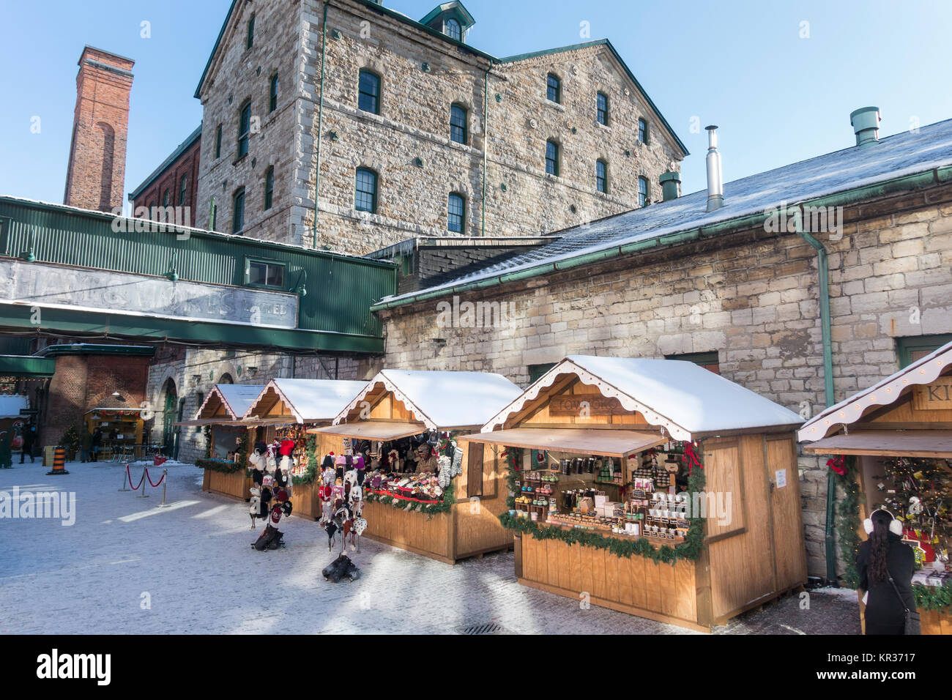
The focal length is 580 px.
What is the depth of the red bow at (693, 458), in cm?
678.1
